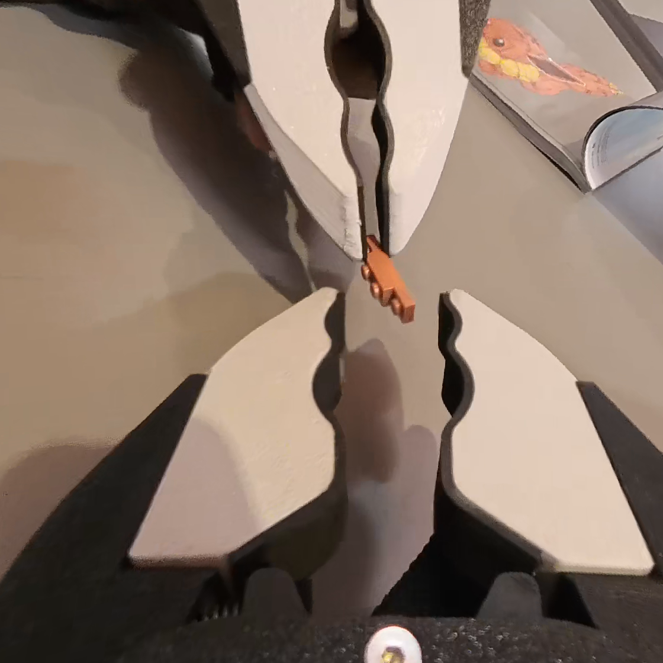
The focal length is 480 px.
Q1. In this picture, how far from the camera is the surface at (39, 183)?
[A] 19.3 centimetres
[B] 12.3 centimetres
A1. A

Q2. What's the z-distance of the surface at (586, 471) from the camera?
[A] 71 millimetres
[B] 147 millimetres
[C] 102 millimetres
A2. A

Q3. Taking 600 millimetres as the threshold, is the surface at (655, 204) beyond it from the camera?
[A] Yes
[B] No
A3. B

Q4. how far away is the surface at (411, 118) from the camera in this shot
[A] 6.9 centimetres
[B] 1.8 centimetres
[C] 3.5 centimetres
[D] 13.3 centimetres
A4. D

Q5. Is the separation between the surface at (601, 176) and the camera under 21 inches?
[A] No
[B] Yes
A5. B

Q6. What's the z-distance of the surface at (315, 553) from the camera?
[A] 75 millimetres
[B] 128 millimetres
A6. A

